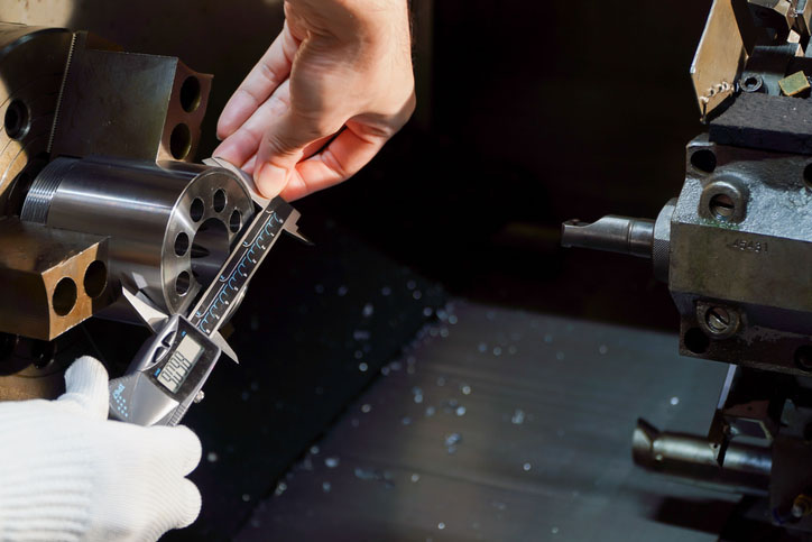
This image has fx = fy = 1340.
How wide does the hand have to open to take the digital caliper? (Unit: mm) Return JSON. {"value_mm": 79}
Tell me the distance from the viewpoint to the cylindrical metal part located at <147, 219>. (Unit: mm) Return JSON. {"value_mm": 789}
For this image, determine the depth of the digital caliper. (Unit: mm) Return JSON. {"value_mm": 813}
